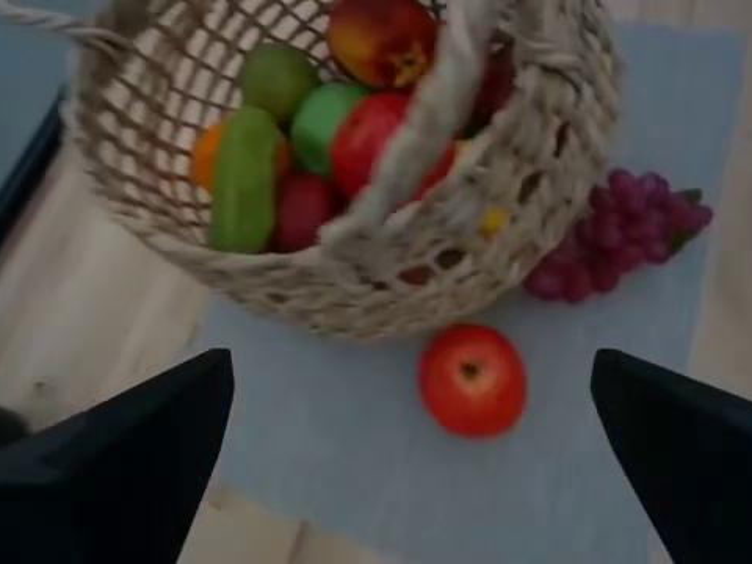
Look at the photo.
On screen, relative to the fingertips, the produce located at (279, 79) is higher.
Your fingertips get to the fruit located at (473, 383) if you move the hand 2.0 inches right, 4.4 inches down and 7.4 inches forward.
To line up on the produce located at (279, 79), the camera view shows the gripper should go up.
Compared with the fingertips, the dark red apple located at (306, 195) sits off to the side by 2.4 inches left.
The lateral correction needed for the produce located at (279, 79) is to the left.
